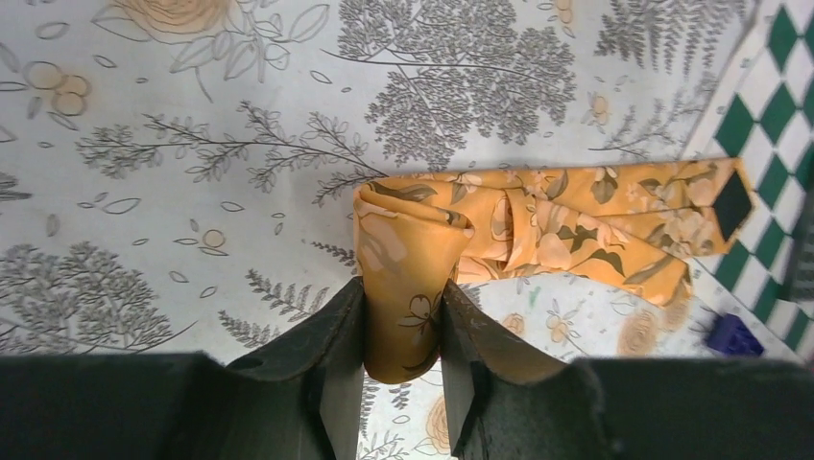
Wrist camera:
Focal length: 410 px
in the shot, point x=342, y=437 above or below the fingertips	below
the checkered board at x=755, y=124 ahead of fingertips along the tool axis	17.3 centimeters
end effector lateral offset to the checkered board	right 25.6 centimeters
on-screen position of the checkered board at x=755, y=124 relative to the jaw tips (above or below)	above
